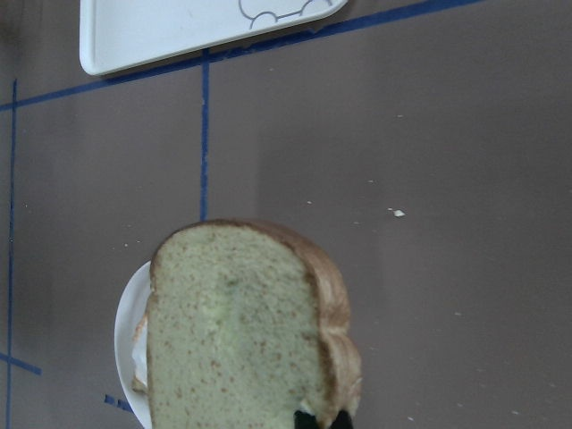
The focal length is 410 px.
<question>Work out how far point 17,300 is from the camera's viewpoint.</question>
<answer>Close to 63.4 centimeters.</answer>
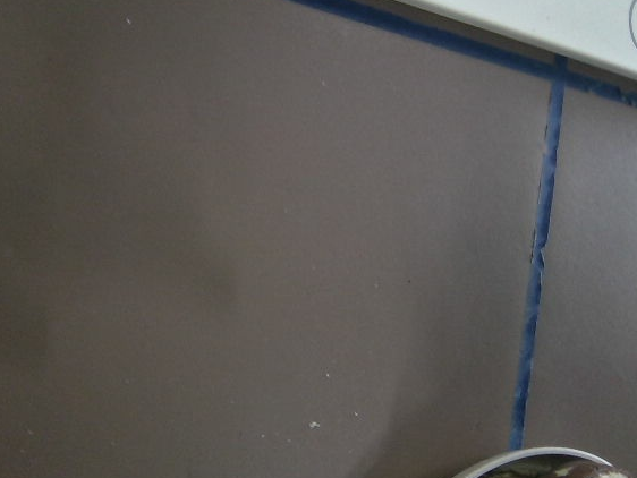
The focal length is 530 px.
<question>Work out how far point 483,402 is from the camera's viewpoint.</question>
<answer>Close to 28.6 centimeters.</answer>
